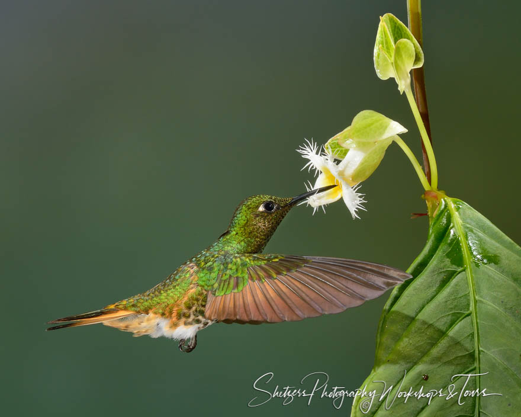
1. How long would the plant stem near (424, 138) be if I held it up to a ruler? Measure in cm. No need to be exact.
4 centimeters, roughly.
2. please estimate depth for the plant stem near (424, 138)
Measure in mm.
I'd say 293 millimeters.
